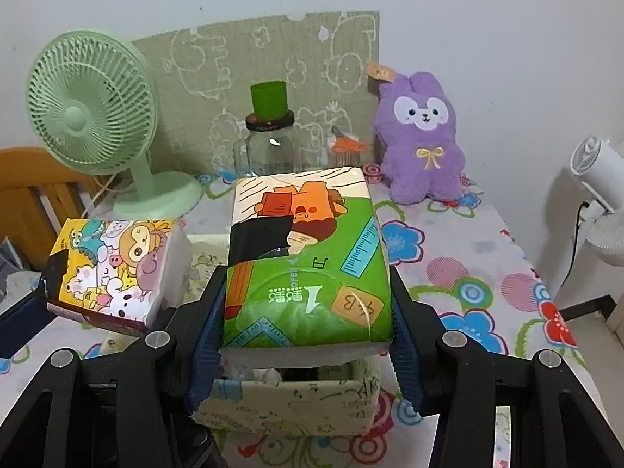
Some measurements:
Assuming the lens faces north, is the purple plush bunny east or west of the green tissue pack?
East.
Suppose the purple plush bunny gets nudged to the left in the picture; would it end up more centred?
Yes.
For an observer way out past the purple plush bunny and the green tissue pack, facing the camera, which would be the foreground object, the purple plush bunny or the green tissue pack?
The purple plush bunny.
Held up at the same distance, which would hide a smaller area of the wall behind it, the purple plush bunny or the green tissue pack?
The green tissue pack.
